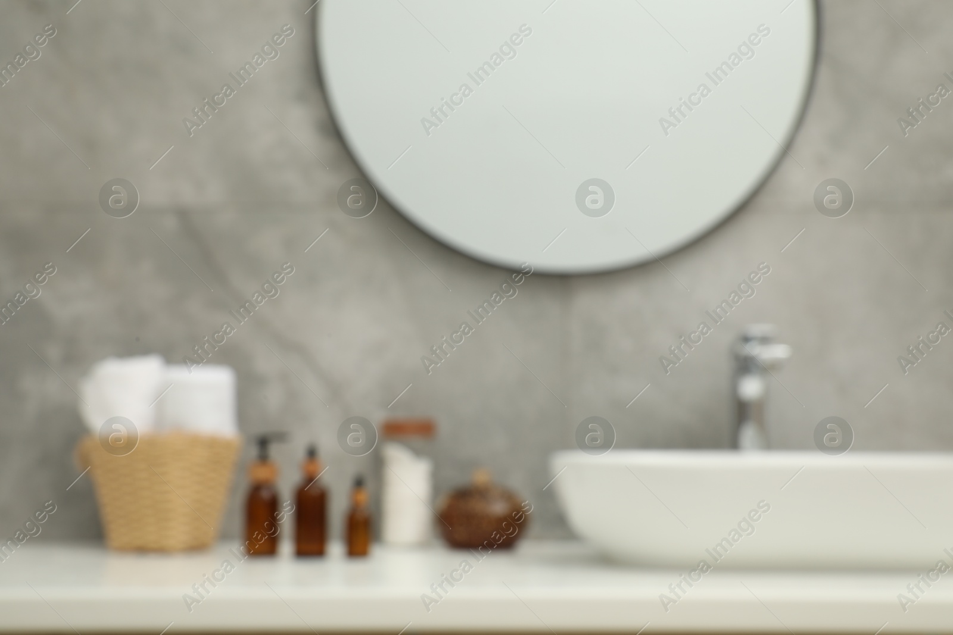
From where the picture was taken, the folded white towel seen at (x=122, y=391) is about 4.9 feet away.
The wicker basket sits 4.8 feet from the camera.
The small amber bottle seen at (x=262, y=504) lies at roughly 4.8 feet from the camera.
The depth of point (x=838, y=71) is 5.6 feet.
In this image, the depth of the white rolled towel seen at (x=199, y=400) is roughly 4.9 feet.
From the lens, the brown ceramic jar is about 4.9 feet away.
